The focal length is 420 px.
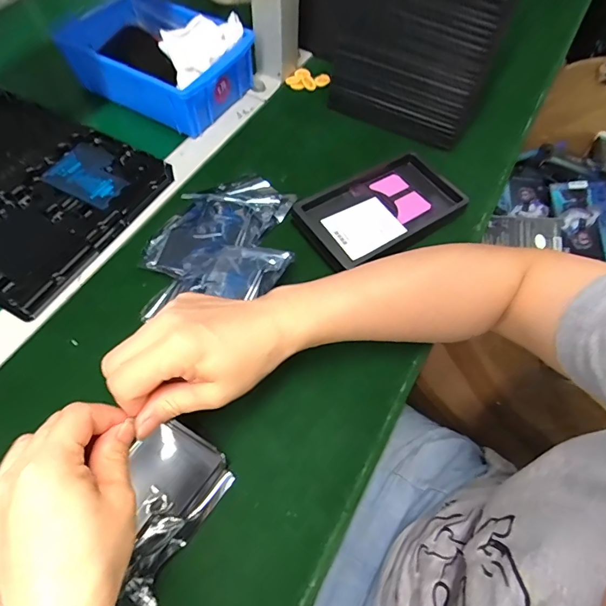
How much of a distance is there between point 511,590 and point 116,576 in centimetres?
21.9

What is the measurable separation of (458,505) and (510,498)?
0.434 feet

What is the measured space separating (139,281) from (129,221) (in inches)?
2.89

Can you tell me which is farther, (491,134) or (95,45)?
(491,134)

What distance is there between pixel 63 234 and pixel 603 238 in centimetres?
79.2

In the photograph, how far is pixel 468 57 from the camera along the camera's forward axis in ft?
1.306

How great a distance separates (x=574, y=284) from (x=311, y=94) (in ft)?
1.366

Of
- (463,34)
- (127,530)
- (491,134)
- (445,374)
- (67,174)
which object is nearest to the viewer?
(127,530)

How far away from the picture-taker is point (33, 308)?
0.376 m

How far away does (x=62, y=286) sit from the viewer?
0.386 metres

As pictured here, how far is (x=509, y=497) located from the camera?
0.294 meters

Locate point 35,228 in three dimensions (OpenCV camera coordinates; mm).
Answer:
(-264, -73, 417)

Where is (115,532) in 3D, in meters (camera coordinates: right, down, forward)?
(-0.095, 0.116, 0.214)

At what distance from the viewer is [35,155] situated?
47.0 cm

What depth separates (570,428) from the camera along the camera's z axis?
0.491 meters

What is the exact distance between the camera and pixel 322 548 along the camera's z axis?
291mm

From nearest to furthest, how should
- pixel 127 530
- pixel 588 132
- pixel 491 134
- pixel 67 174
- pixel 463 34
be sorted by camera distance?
pixel 127 530 → pixel 463 34 → pixel 67 174 → pixel 491 134 → pixel 588 132

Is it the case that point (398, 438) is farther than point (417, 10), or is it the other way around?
point (398, 438)

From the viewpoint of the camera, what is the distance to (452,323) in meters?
0.332

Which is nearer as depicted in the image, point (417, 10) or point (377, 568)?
point (417, 10)

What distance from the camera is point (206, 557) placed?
0.934ft

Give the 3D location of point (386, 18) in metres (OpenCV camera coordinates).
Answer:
(0.088, -0.299, 0.445)

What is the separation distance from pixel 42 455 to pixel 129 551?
66 mm
